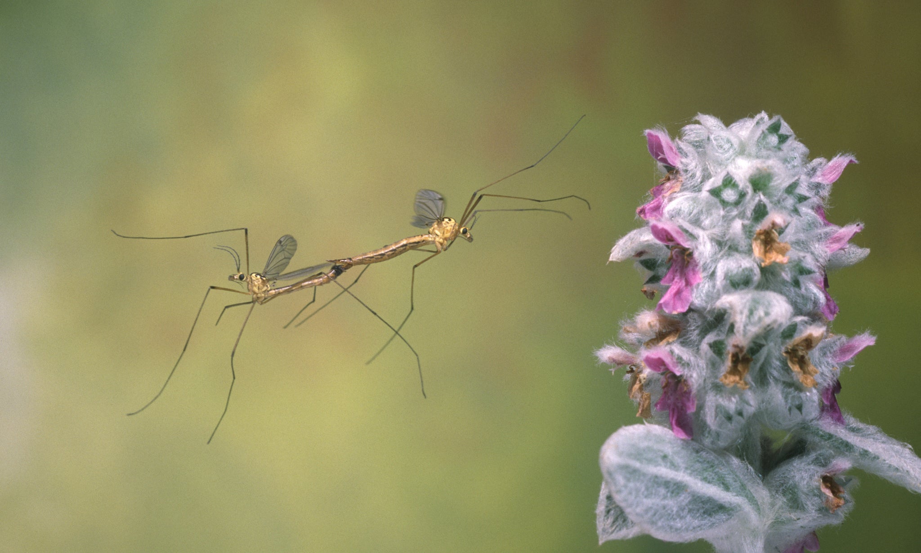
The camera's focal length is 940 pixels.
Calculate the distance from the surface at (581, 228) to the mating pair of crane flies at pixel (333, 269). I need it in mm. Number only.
43
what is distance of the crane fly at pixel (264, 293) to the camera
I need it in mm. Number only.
118
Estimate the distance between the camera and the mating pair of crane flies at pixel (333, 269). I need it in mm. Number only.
118
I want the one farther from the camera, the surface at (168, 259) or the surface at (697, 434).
surface at (168, 259)
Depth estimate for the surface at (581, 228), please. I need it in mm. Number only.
142
